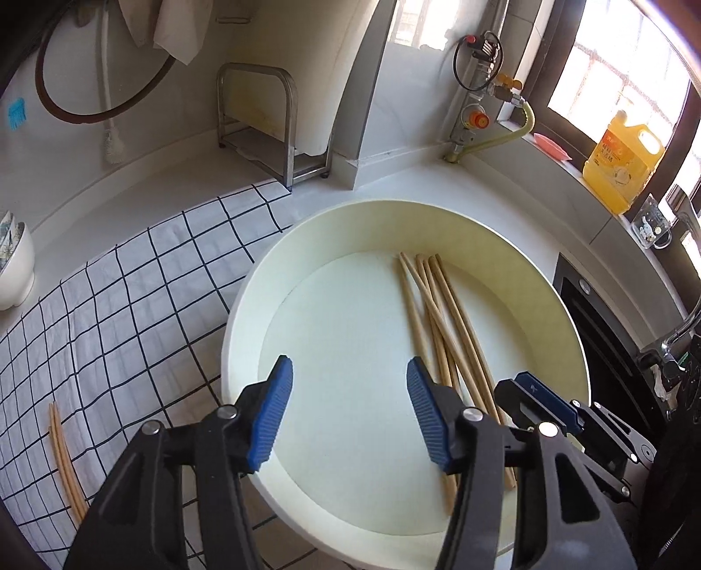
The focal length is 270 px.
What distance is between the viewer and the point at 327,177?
1.234 ft

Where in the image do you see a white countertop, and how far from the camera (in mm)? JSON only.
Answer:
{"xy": [416, 180], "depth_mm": 423}

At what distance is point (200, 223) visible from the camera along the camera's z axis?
257 millimetres

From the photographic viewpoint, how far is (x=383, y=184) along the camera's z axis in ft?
1.289

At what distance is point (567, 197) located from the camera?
38.7 centimetres

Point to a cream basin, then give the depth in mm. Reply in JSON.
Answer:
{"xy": [565, 316], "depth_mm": 194}

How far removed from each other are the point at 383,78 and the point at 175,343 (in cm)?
37.3

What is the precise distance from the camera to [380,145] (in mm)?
357

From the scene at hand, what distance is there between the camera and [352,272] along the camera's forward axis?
0.801ft

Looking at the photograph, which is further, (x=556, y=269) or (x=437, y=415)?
(x=556, y=269)

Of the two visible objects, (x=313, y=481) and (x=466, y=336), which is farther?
(x=466, y=336)

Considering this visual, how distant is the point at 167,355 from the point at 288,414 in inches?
4.81

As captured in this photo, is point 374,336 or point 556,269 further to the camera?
point 556,269

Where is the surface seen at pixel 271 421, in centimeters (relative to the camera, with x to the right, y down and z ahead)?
(-2.7, 4.5, 8.4)

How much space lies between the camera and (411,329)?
0.730ft

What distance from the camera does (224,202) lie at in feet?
0.901

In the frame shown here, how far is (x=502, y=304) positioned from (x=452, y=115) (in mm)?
422

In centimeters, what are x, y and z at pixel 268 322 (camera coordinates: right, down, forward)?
(-6.2, 2.1, 19.7)

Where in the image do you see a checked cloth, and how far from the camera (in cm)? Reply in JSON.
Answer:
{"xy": [132, 290], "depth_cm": 21.3}

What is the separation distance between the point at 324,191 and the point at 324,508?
1.177 ft
